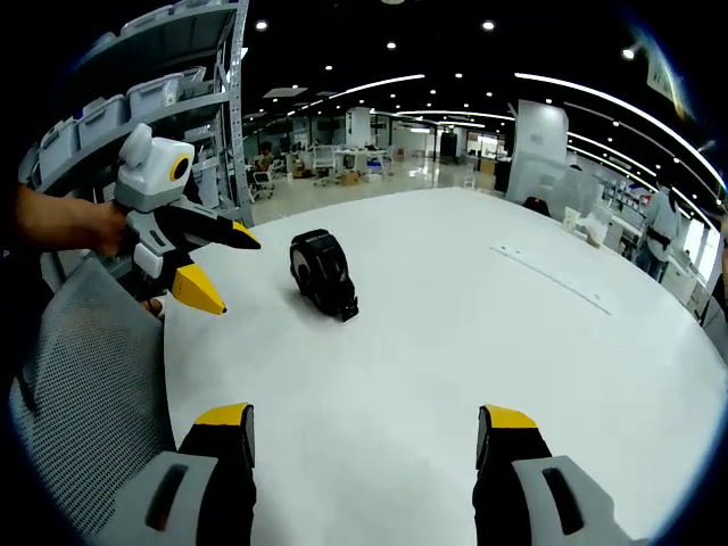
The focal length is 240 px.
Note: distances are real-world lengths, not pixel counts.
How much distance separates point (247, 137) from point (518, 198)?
20.033ft

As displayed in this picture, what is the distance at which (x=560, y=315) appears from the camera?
0.884 feet

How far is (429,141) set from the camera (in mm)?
4978

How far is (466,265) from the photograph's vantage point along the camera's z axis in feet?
1.241

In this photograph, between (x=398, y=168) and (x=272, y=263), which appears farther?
(x=398, y=168)

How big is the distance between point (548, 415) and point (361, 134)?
6361 millimetres

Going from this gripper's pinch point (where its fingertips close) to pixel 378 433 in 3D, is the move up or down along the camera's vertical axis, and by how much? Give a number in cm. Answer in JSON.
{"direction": "down", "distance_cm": 4.9}

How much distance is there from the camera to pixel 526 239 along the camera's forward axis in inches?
19.80

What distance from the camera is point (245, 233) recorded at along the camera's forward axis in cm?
25.2

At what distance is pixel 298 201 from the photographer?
134.24 inches

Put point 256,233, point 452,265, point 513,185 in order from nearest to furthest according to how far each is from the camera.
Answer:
point 452,265 → point 256,233 → point 513,185

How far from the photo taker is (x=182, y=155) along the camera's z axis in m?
0.143

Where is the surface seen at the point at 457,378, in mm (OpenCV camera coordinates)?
(85, 82, 205)

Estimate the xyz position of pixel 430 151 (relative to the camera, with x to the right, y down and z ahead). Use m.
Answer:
(1.522, -3.370, 4.976)

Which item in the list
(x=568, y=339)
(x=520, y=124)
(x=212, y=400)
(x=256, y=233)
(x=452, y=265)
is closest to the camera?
(x=212, y=400)

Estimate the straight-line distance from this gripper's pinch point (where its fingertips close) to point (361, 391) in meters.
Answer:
0.077

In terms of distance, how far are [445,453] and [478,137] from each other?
6.425m

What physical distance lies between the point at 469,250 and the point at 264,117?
6.519m

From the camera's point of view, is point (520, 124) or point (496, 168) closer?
point (520, 124)

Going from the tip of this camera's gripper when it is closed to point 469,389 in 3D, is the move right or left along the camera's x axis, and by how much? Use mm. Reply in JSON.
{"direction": "right", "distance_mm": 89}

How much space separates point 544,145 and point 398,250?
5.538 m

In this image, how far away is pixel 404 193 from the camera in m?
0.805

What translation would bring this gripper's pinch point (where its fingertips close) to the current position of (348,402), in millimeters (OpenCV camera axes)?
(-20, 32, 63)

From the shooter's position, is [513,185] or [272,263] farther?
[513,185]

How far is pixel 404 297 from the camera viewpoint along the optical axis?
1.008 ft

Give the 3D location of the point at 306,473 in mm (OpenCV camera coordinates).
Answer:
(-44, 133, 134)

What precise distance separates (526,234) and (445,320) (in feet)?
1.498
